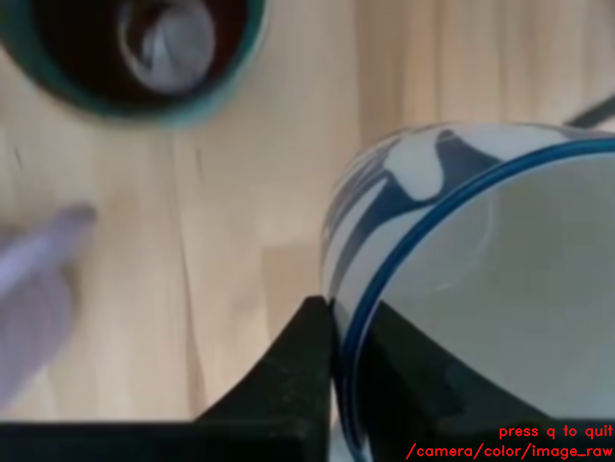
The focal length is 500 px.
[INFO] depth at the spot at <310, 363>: 3 inches.
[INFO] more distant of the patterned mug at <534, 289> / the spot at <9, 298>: The spot at <9, 298>.
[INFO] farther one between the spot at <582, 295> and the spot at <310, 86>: The spot at <310, 86>.
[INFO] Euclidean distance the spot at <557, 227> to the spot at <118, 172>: 9 inches.
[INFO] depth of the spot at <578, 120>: 13 inches.
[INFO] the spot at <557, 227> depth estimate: 5 inches.
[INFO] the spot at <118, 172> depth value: 11 inches.
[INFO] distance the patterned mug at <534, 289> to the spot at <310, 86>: 8 inches.
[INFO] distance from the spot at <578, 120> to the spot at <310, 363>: 13 inches.
